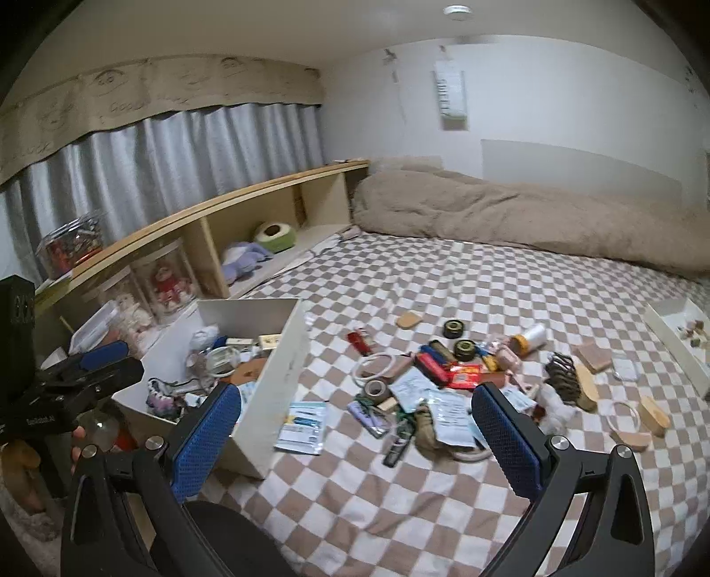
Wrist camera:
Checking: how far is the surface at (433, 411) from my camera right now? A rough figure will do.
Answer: 0.35 meters
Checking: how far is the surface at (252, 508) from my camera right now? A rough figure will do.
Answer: 0.27 meters
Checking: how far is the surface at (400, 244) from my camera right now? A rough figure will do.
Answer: 1.03 meters
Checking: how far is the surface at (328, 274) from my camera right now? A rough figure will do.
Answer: 0.85 meters
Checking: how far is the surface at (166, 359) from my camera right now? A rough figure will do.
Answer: 0.44 meters
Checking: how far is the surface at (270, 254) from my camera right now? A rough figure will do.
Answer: 0.94 meters
